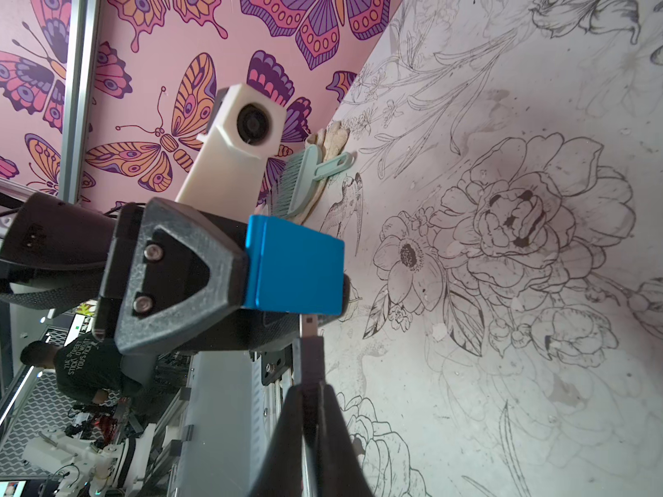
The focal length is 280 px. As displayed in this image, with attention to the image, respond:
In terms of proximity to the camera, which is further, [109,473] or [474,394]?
[109,473]

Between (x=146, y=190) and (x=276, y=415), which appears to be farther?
(x=146, y=190)

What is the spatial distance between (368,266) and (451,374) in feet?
0.41

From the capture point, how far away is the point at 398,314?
23.9 centimetres

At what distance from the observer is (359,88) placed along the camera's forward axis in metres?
0.43

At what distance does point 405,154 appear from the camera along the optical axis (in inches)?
11.58

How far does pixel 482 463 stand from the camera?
16.2cm

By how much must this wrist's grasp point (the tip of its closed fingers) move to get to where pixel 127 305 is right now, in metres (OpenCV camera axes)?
(-0.081, -0.026, 0.019)

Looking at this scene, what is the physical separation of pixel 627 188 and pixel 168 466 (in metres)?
0.91

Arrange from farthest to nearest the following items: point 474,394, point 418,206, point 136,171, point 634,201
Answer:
point 136,171, point 418,206, point 474,394, point 634,201

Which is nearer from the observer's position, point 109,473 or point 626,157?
point 626,157

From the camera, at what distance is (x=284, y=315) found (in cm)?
13.7

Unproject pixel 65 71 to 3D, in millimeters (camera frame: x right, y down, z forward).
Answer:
(-453, -281, 434)

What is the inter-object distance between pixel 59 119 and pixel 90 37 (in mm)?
178

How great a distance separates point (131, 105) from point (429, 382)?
2.035ft

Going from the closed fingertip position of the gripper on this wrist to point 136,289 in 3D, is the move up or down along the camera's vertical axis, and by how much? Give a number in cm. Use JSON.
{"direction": "up", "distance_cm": 3.3}

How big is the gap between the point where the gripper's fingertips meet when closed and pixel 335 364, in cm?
19.8

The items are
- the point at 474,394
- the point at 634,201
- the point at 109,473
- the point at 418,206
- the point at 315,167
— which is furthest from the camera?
the point at 109,473

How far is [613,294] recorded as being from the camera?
14.1cm

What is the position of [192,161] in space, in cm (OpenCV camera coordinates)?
(-30.0, -17.5, 57.5)

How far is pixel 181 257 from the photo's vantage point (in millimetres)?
123

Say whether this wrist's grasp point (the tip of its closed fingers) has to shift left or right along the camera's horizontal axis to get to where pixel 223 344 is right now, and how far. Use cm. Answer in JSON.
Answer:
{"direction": "left", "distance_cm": 5.2}

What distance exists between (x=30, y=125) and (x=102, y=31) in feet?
0.76

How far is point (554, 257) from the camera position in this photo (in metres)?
0.16

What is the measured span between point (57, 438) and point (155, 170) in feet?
2.19

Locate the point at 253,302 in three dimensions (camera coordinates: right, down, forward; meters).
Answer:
(-0.024, 0.015, 0.082)

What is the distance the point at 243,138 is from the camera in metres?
0.16
